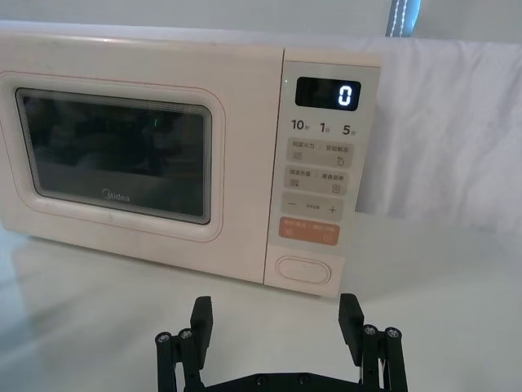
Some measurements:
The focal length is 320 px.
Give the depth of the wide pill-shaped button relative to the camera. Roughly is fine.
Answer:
Roughly 34 centimetres
